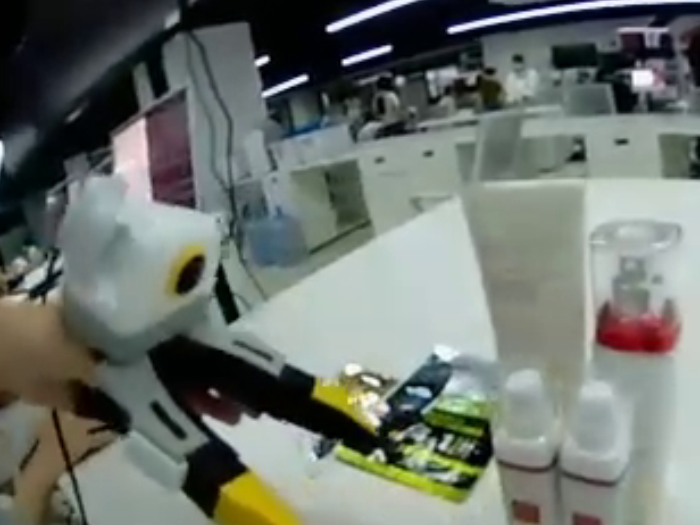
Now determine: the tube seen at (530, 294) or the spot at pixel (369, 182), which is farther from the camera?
It would be the spot at pixel (369, 182).
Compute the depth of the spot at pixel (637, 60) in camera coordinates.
I'd say 3954 millimeters.
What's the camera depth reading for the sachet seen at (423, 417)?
It's about 356 millimeters away.
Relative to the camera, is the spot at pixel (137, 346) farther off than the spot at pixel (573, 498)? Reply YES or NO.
YES.
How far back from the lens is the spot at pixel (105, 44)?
619 millimeters or so.
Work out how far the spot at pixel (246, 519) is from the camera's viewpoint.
178 millimeters, roughly.
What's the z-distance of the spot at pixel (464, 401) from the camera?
359 millimeters.
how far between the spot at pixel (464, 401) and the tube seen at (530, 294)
182 millimeters or so.
